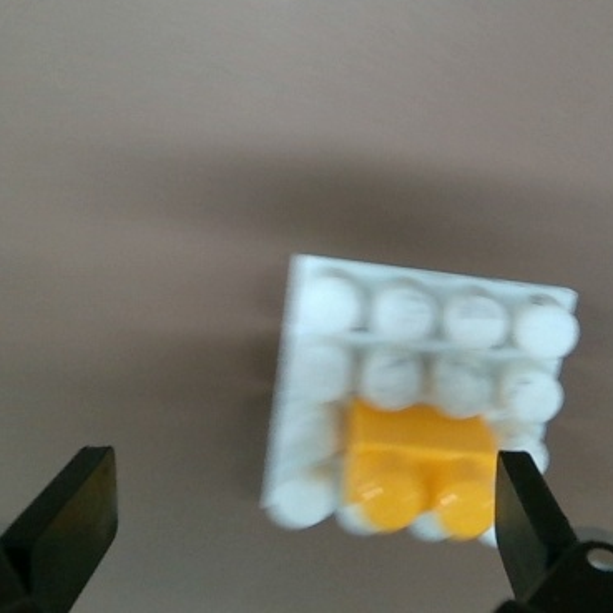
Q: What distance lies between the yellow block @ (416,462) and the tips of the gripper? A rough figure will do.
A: 12cm
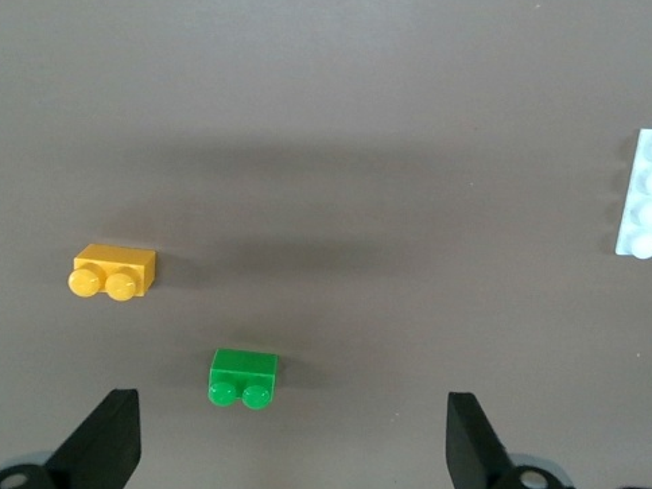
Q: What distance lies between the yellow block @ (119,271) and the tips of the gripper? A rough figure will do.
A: 35cm
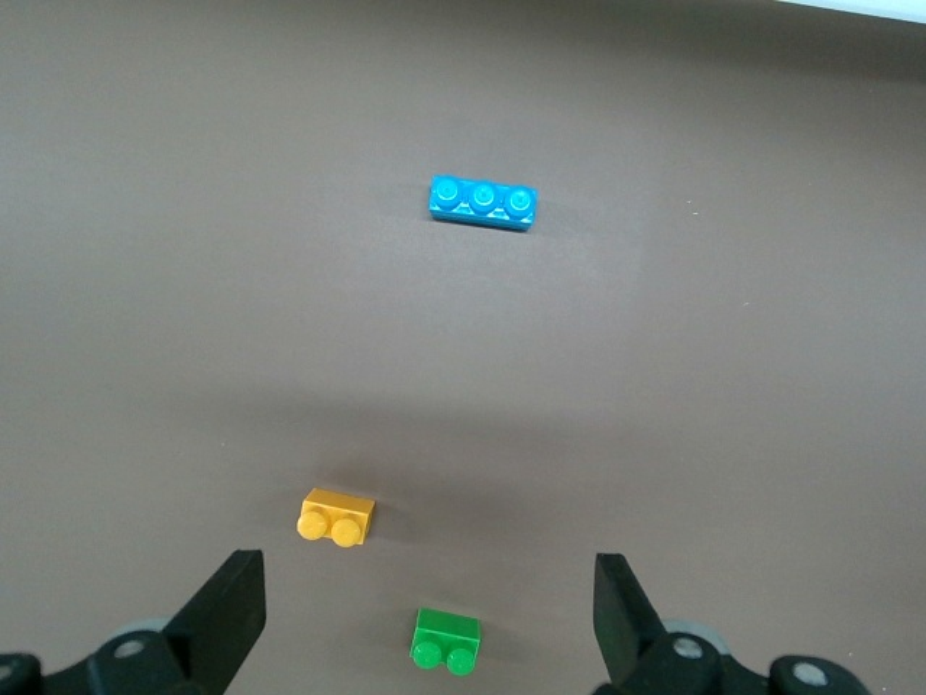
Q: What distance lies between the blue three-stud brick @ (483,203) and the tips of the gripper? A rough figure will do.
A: 38cm
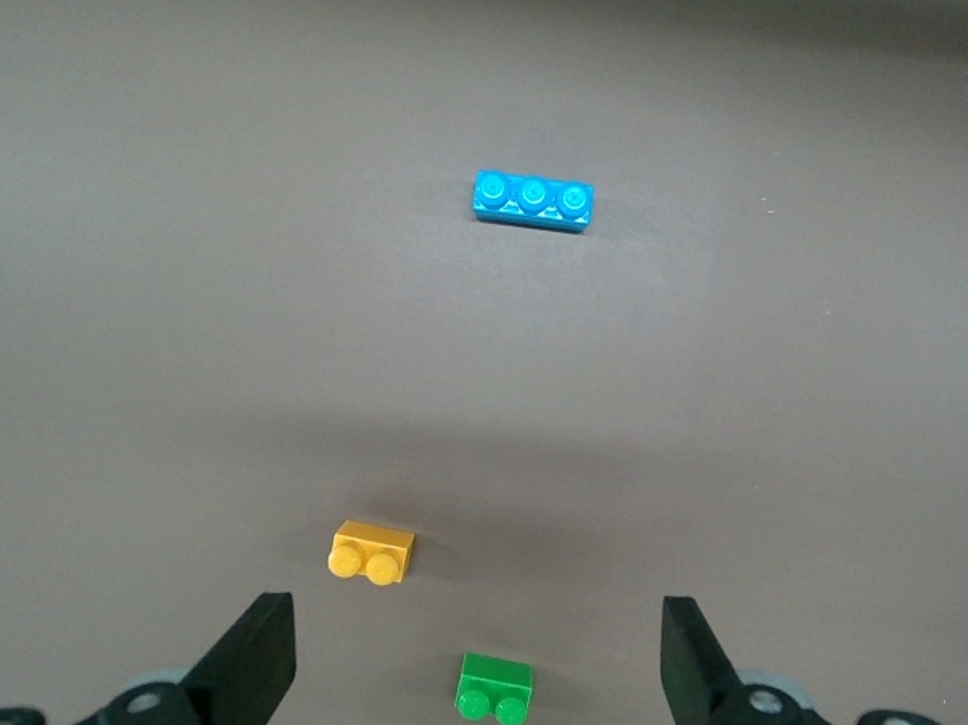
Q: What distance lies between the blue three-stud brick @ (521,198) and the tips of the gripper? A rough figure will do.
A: 38cm
